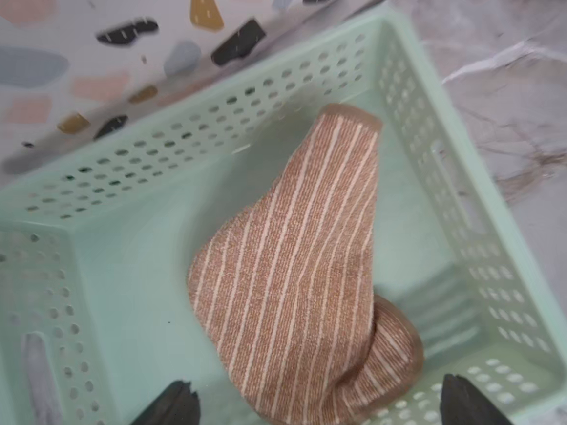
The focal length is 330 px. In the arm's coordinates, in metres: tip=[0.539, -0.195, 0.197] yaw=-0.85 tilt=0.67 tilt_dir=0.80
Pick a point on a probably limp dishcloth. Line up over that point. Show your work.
Probably limp dishcloth: at (320, 350)
Going straight down, the gripper lands at: (335, 318)
Error right in the picture ≈ -0.011 m
Error up in the picture ≈ -0.022 m
Picture right, in the arm's axes = (cos(yaw), sin(yaw)) = (cos(-0.85), sin(-0.85)) = (0.660, -0.751)
Picture up, in the arm's axes = (-sin(yaw), cos(yaw)) = (0.751, 0.660)
Move = error right × picture right + error up × picture up = -0.011 × (0.660, -0.751) + (-0.022) × (0.751, 0.660) = (-0.024, -0.006) m
Target = tip + move = (0.539, -0.195) + (-0.024, -0.006) = (0.515, -0.201) m
Distance to move = √((-0.024)² + (-0.006)²) = 0.025 m
Lined up before moving (within 0.02 m)? 0.025 ≥ 0.02, so no
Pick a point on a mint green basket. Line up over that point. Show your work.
Mint green basket: at (82, 243)
Going straight down, the gripper lands at: (335, 318)
Error right in the picture ≈ -0.225 m
Error up in the picture ≈ 0.057 m
Picture right, in the arm's axes = (cos(yaw), sin(yaw)) = (cos(-0.85), sin(-0.85)) = (0.660, -0.751)
Picture up, in the arm's axes = (-sin(yaw), cos(yaw)) = (0.751, 0.660)
Move = error right × picture right + error up × picture up = -0.225 × (0.660, -0.751) + 0.057 × (0.751, 0.660) = (-0.106, 0.207) m
Target = tip + move = (0.539, -0.195) + (-0.106, 0.207) = (0.433, 0.012) m
Distance to move = √((-0.106)² + 0.207²) = 0.233 m
Lined up before moving (within 0.02 m)? 0.233 ≥ 0.02, so no
